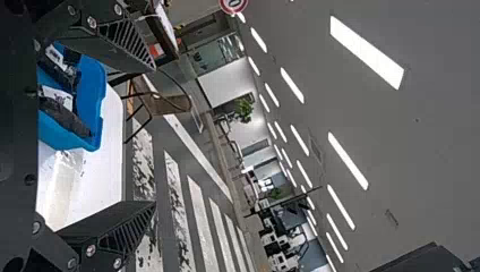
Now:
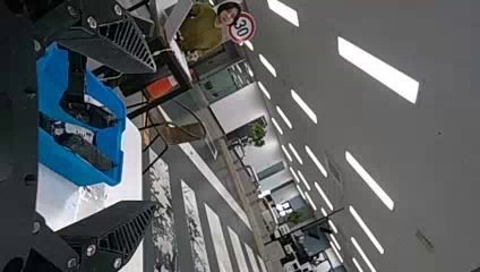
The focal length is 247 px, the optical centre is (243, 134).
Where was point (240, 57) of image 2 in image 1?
[231, 29]
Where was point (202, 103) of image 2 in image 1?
[189, 75]
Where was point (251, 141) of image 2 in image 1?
[238, 117]
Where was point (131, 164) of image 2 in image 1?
[112, 132]
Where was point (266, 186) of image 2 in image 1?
[250, 162]
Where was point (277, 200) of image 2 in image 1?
[260, 176]
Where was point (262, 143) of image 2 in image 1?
[248, 119]
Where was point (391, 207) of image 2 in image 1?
[365, 188]
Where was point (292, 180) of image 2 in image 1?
[275, 158]
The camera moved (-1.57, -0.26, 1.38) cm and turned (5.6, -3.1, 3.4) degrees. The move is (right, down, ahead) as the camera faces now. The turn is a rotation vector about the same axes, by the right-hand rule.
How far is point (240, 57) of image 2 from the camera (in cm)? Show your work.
Match in image 1: (231, 29)
Lens distortion: small
With the camera's turn undone = (231, 29) rotated by (-5.6, 3.1, -3.4) degrees = (239, 57)
Parallax in x = 239 - 240 = -1 px, too small to triangulate
Depth ≈ 887.0 cm
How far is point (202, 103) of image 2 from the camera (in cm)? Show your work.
Match in image 1: (189, 75)
Lens distortion: small
With the camera's turn undone = (189, 75) rotated by (-5.6, 3.1, -3.4) degrees = (201, 103)
Parallax in x = 201 - 202 = -1 px, too small to triangulate
Depth ≈ 871.0 cm
